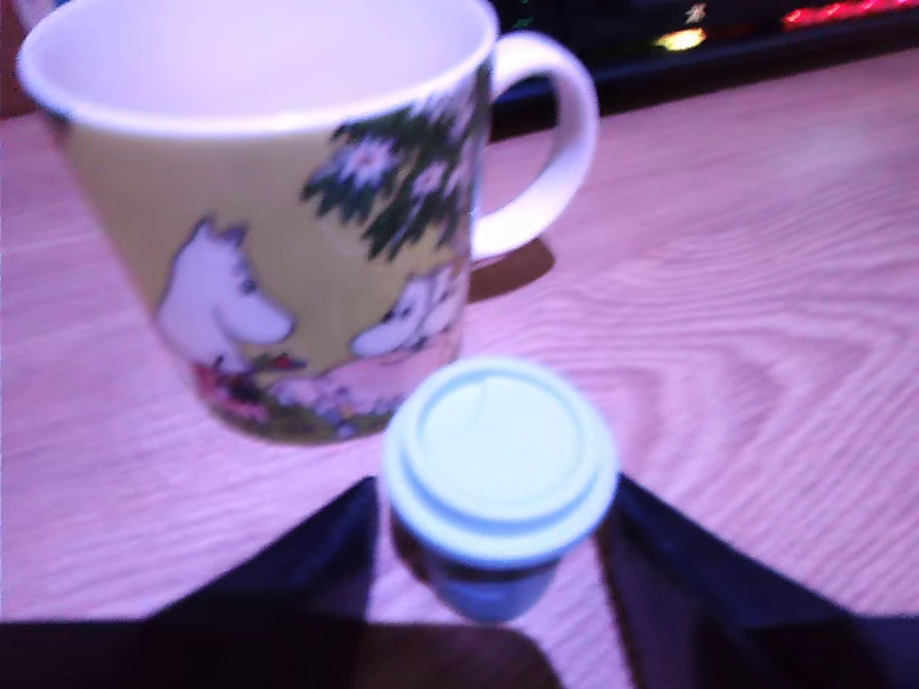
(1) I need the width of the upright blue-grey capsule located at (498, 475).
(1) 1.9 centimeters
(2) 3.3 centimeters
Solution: (2) 3.3 centimeters
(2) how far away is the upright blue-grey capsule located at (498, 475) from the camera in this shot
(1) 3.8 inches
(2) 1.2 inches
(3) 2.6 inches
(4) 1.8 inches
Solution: (1) 3.8 inches
